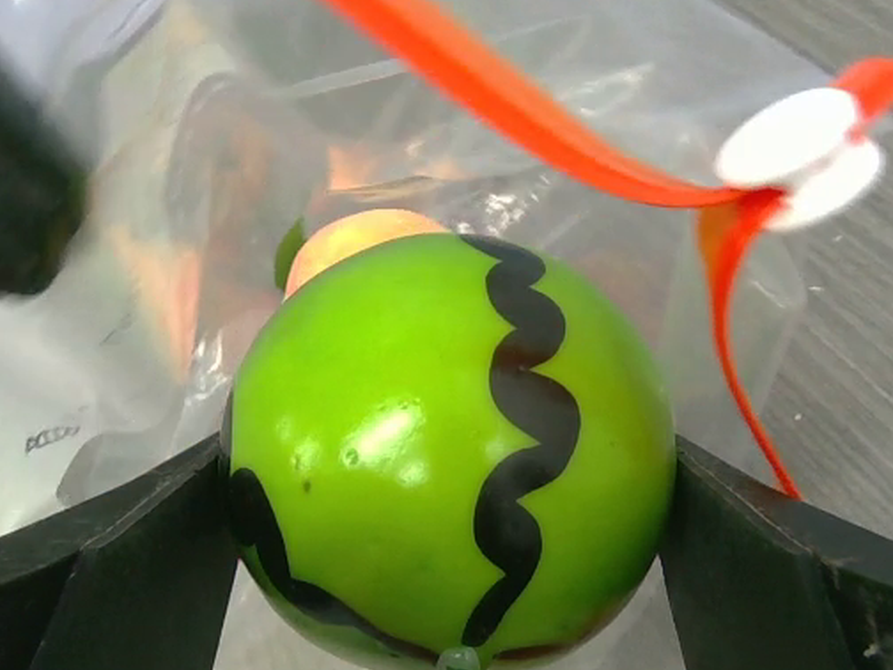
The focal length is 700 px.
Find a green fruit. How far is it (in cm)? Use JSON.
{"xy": [450, 454], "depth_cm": 9.4}
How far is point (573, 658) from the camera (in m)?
0.240
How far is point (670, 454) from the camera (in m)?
0.117
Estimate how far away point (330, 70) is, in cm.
42.2
